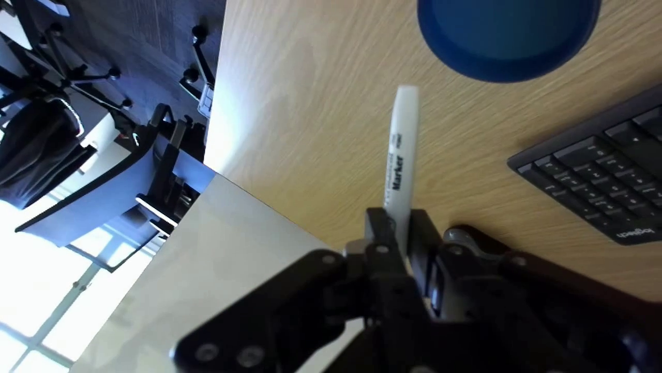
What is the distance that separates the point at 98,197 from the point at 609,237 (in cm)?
159.0

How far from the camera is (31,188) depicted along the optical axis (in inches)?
93.14

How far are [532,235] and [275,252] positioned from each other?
25.28 inches

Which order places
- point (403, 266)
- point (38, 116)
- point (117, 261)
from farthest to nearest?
point (117, 261) > point (38, 116) > point (403, 266)

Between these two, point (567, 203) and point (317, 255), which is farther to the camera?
point (567, 203)

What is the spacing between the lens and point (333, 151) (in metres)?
0.519

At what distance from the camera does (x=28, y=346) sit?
319.3cm

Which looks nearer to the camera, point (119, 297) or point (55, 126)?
point (55, 126)

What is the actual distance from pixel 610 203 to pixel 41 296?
4182mm

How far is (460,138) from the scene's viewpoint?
381 mm

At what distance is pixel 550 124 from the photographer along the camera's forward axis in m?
0.315

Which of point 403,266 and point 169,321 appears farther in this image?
point 169,321

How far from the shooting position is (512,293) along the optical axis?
0.318 ft

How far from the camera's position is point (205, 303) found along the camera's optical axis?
34.78 inches

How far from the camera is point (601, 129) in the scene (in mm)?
275

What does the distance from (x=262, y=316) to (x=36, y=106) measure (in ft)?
9.278

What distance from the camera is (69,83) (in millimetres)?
2651

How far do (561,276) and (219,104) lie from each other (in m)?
0.532

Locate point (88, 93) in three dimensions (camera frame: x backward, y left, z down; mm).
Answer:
(-2925, 1874, -730)

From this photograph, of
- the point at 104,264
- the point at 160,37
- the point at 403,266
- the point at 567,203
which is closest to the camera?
the point at 403,266

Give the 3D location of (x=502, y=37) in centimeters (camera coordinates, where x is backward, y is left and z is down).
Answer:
(-19.4, -8.7, -7.7)

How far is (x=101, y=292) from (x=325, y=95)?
390.1 centimetres

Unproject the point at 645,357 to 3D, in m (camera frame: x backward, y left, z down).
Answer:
(-0.088, -0.073, 0.039)
